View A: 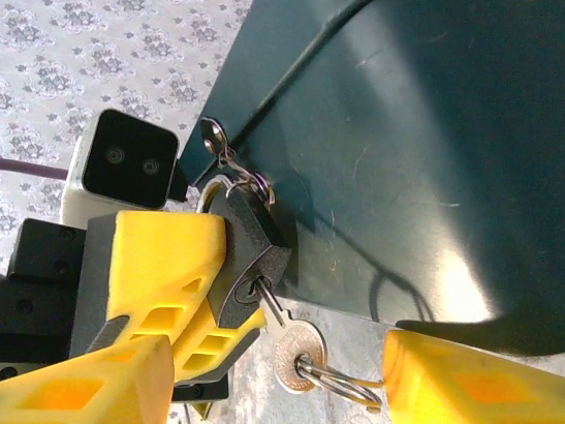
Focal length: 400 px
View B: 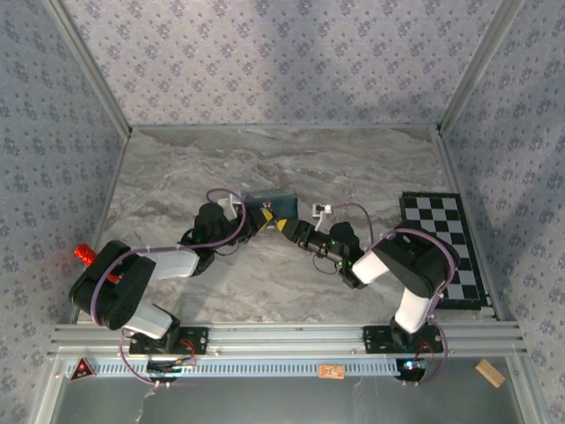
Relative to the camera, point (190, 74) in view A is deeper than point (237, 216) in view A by five hundred seventy-three millimetres.
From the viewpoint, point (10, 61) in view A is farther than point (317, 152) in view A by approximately five hundred seventeen millimetres.
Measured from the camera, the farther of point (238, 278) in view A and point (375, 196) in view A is point (238, 278) in view A.
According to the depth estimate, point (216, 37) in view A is seven hundred four millimetres from the camera.
